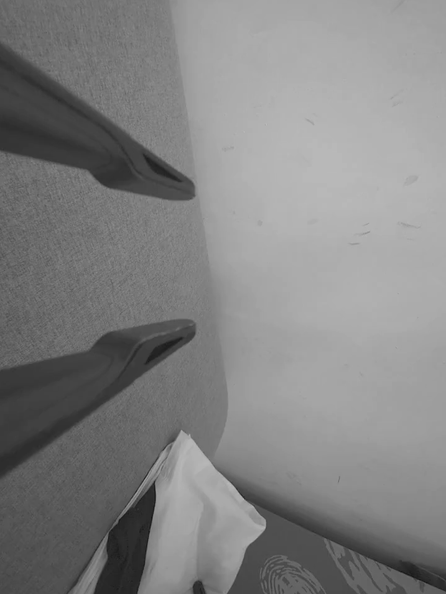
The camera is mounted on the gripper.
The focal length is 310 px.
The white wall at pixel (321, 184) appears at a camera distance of 43.6 centimeters.
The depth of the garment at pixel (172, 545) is 35.8 centimeters.
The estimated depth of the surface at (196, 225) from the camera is 39.1 centimeters.
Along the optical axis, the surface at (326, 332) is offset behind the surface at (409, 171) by 19.8 centimeters.
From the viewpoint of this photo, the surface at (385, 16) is 30.4 centimeters away.
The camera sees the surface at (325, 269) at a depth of 50.7 centimeters.
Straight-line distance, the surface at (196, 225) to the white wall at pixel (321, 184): 19.8 centimeters.
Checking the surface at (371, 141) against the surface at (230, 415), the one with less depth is the surface at (371, 141).
